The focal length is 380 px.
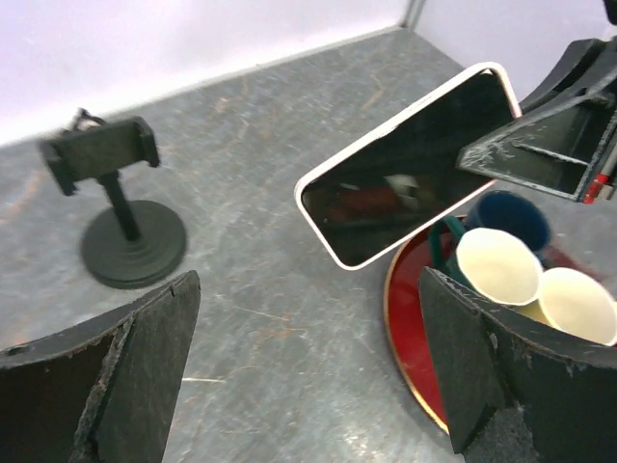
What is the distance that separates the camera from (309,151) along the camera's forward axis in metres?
0.559

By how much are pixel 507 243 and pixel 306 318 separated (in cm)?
22.0

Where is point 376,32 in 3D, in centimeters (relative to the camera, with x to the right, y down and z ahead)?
(13.4, -43.0, 80.5)

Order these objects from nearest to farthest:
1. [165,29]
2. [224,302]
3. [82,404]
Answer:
[82,404] < [224,302] < [165,29]

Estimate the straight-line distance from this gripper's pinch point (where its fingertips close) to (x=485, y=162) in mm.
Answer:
161

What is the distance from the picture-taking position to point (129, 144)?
281mm

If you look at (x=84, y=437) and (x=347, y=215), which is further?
(x=347, y=215)

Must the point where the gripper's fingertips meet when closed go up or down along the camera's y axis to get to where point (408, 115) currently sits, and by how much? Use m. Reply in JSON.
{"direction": "up", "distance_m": 0.091}

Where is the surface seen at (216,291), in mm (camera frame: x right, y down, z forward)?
(-107, 65, 415)

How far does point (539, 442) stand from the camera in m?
0.072

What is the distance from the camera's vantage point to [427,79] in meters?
0.718

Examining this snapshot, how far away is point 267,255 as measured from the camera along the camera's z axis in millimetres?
451

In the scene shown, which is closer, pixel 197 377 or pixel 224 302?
pixel 197 377

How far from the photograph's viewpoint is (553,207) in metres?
0.574

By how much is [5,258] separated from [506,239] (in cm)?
51.9

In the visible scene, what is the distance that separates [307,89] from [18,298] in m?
0.499

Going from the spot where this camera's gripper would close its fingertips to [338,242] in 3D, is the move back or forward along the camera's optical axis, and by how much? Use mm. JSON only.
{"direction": "forward", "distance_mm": 106}

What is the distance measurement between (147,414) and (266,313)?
310 mm

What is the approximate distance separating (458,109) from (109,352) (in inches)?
8.92

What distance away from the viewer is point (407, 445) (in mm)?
359

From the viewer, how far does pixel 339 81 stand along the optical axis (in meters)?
0.670

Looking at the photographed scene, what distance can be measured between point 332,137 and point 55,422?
0.554m

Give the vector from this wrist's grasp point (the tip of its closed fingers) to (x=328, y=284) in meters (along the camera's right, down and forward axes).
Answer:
(0.018, 0.041, 0.292)

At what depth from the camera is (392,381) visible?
39.0cm

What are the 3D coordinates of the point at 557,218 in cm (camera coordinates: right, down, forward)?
(36.6, -2.2, 56.2)

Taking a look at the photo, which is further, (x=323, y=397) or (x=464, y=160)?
(x=323, y=397)

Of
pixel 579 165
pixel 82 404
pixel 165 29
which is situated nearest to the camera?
pixel 82 404
